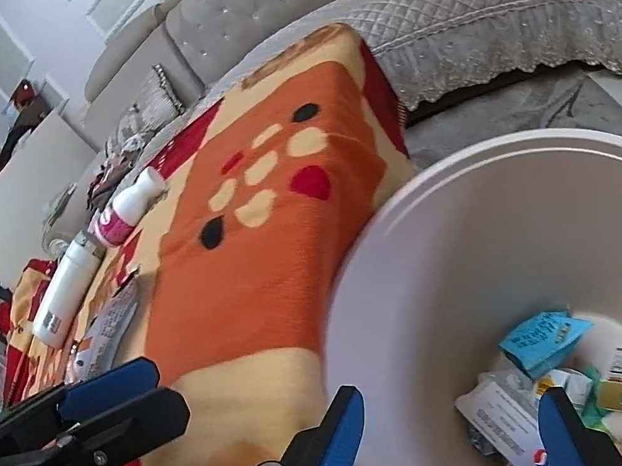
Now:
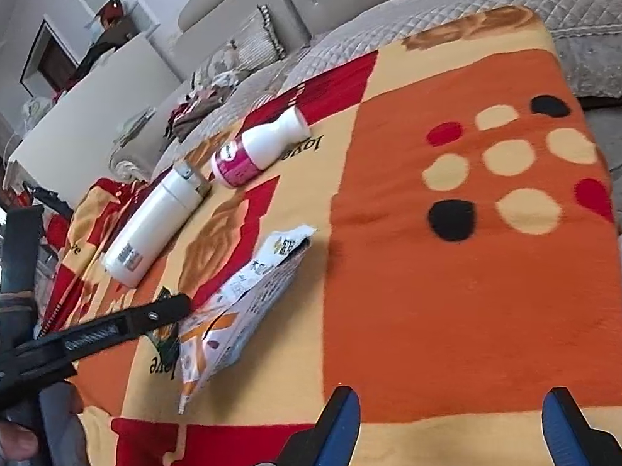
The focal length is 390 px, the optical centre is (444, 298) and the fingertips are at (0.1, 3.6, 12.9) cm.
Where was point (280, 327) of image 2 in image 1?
[128, 344]
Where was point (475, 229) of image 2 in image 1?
[224, 235]
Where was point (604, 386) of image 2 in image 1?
[272, 334]
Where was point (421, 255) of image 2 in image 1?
[195, 265]
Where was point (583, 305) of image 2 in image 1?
[272, 272]
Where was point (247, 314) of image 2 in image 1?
[99, 337]
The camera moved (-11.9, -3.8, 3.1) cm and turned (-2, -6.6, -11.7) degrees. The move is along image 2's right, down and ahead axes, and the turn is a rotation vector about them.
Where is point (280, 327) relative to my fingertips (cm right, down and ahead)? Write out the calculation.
Match in image 1: (128, 344)
Lens distortion: too large to triangulate
Estimated depth ≈ 22.1 cm
Right of the camera ≈ -10.0 cm
Down from the camera ≈ 1.8 cm
From the fingertips = (right, down, depth) - fingertips = (-10.0, 1.8, 22.1) - (0.1, 3.6, 12.9) = (-10.1, -1.8, 9.2) cm
Between the fingers? no
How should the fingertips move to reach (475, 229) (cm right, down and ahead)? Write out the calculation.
Match in image 1: (224, 235)
Lens distortion: too large to triangulate
Estimated depth ≈ 20.0 cm
Right of the camera = (x - centre x) * depth / focal length = (475 - 444) * 20.0 / 390 = 1.6 cm
Down from the camera = (y - centre y) * depth / focal length = (229 - 298) * 20.0 / 390 = -3.5 cm
From the fingertips = (right, down, depth) - fingertips = (1.6, -3.5, 20.0) - (0.1, 3.6, 12.9) = (1.5, -7.1, 7.1) cm
Between the fingers? no
